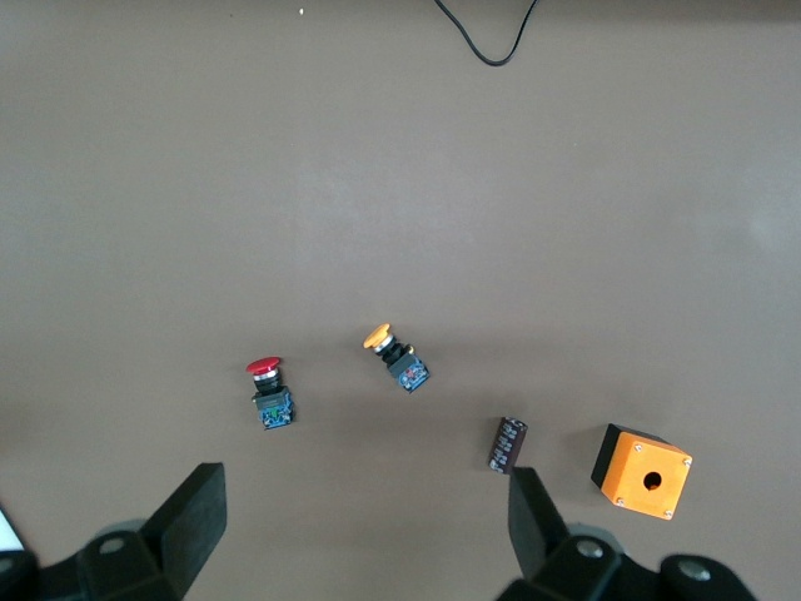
From the wrist camera view, how far is the red button at pixel (268, 363) from the fingertips? Measure in metres. Roughly is fine.
=> 0.42
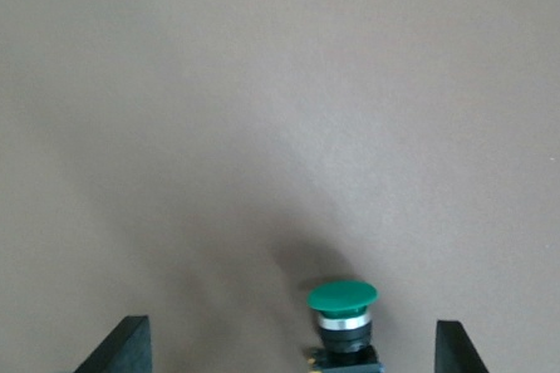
From the wrist camera view, how far is the round green cap at pixel (342, 298) from the fingertips? Measure in metres. Roughly is fine.
=> 0.10
